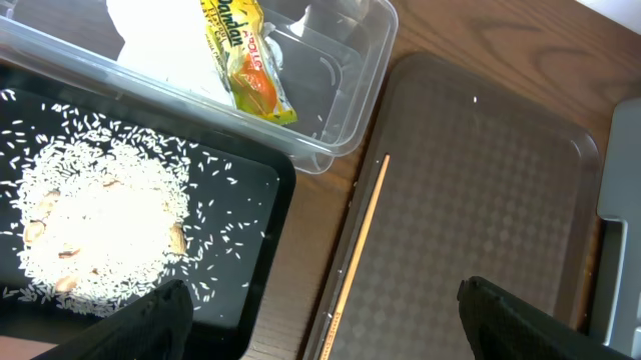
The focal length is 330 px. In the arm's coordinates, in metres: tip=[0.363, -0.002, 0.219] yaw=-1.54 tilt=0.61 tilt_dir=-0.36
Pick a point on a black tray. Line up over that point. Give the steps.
Black tray: pixel (256, 199)
Going straight down, the gripper lands at: (260, 237)
Offset right in the picture ≈ -0.005 m
Offset up in the picture ≈ 0.036 m
Picture right, in the arm's axes = (cos(yaw), sin(yaw)) = (cos(-1.54), sin(-1.54)) = (0.031, -1.000)
Picture up, in the arm's axes = (-sin(yaw), cos(yaw)) = (1.000, 0.031)
Move = offset right · picture right + offset up · picture up = -0.005 · (0.031, -1.000) + 0.036 · (1.000, 0.031) = (0.036, 0.006) m
New position = tip + move = (0.363, -0.002) + (0.036, 0.006) = (0.399, 0.004) m
Distance to move = √(0.036² + 0.006²) = 0.036 m
Lined up already (within 0.02 m)? 0.036 ≥ 0.02, so no
